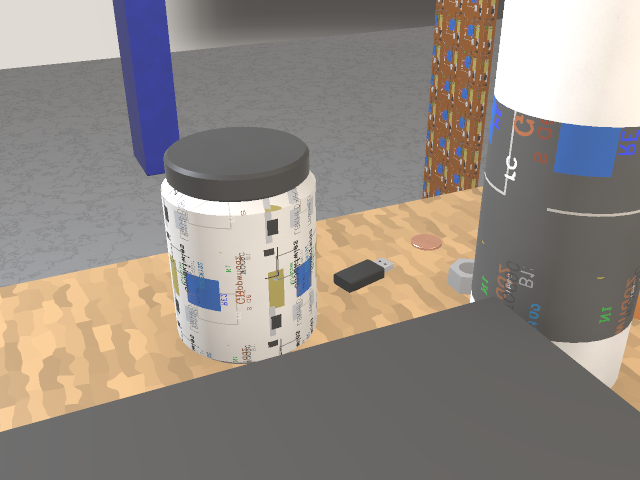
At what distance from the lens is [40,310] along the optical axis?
453 millimetres

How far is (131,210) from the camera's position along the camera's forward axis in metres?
2.465

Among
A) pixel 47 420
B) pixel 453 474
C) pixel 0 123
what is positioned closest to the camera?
pixel 453 474

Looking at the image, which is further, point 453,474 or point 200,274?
point 200,274

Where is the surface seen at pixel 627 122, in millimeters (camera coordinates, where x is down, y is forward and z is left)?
(-51, 298, -133)

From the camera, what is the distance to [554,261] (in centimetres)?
33.4

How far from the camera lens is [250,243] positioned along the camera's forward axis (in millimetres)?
359

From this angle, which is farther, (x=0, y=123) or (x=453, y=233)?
(x=0, y=123)

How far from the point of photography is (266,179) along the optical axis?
0.349 metres

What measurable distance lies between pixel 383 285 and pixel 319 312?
5.6cm

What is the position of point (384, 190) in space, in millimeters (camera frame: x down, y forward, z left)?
(-188, 2613, -245)

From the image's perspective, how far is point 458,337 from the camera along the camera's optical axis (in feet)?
1.086

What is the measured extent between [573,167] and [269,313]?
0.577 feet

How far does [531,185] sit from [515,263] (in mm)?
44

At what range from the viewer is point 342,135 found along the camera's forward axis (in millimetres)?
3171

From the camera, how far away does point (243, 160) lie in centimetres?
36.3

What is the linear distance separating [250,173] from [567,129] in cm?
15.2

